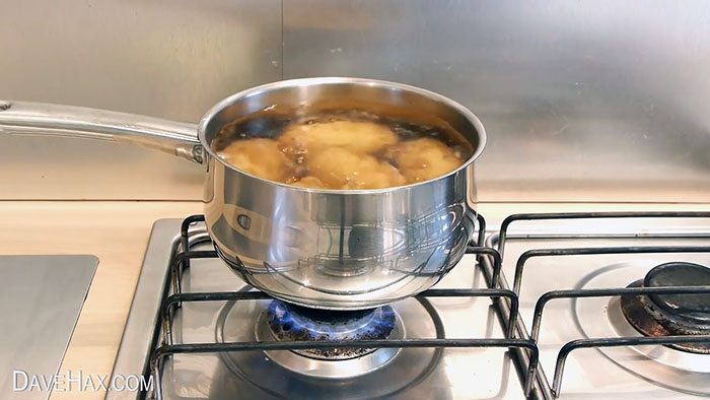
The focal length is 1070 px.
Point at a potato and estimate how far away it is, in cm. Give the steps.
Location: (337, 137)
Edge pixels: (278, 139), (396, 135)
Size in the image = √((396 − 278)² + (139 − 135)²) = 118 px
Real size ≈ 7.9 cm
Depth = focal length × real size / size in the image = 1070 × 7.9 / 118 = 71.6 cm
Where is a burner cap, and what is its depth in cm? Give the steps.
Location: (329, 327)
Edge pixels: (268, 324), (392, 330)
Size in the image = √((392 − 268)² + (330 − 324)²) = 124 px
Real size ≈ 8.2 cm
Depth = focal length × real size / size in the image = 1070 × 8.2 / 124 = 70.8 cm
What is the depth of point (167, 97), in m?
0.831
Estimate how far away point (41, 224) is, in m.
0.833
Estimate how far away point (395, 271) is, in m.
0.632
